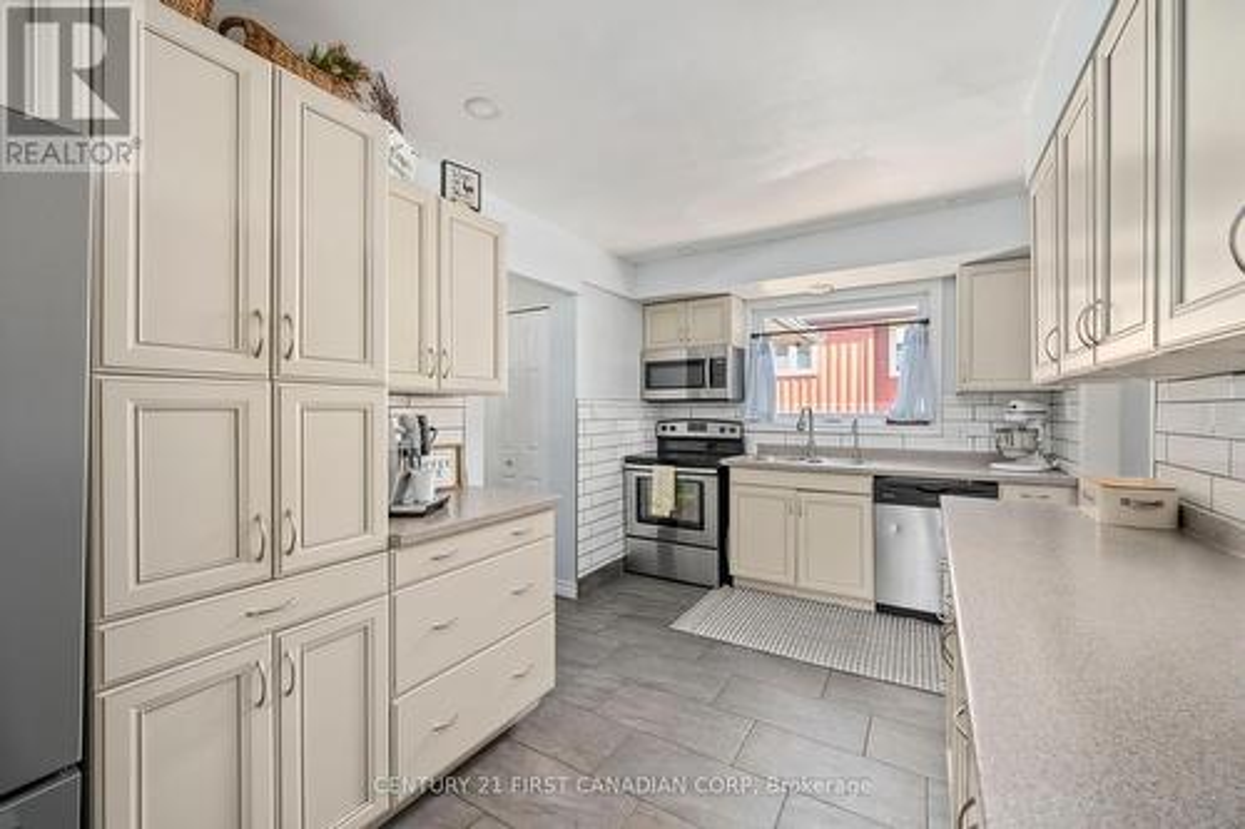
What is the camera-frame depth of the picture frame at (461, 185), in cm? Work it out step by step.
Edges: (442, 160), (480, 212)
True size across the line of sight ≈ 27.6 cm
Size in the image = sqrt((480 - 442)^2 + (212 - 160)^2) = 64 px
Focal length ≈ 520 px
Depth = focal length * true size / size in the image = 520 * 27.6 / 64 = 224.2 cm
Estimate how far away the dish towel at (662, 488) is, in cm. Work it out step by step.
Edges: (663, 465), (662, 518)
True size across the line of sight ≈ 39.5 cm
Size in the image = sqrt((663 - 662)^2 + (518 - 465)^2) = 53 px
Depth = focal length * true size / size in the image = 520 * 39.5 / 53 = 387.5 cm
